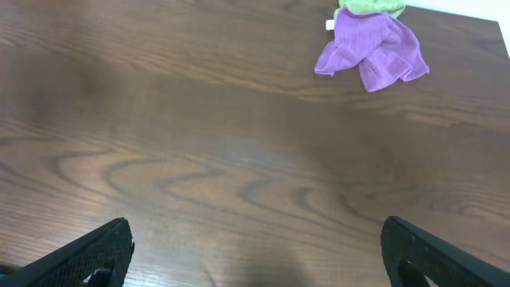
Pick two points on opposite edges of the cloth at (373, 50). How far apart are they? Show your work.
Physical span ≈ 21.6 cm
Opposite edges: (334, 37), (428, 70)
Apparent span = sqrt((428 - 334)^2 + (70 - 37)^2) = 100 px
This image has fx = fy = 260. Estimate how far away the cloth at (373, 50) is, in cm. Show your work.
Distance = focal length * physical span / apparent span = 260 * 21.6 / 100 = 56.2 cm
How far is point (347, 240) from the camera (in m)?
0.421
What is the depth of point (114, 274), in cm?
8.4
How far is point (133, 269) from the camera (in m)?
0.385
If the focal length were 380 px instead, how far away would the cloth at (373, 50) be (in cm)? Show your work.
Distance = focal length * physical span / apparent span = 380 * 21.6 / 100 = 82.1 cm
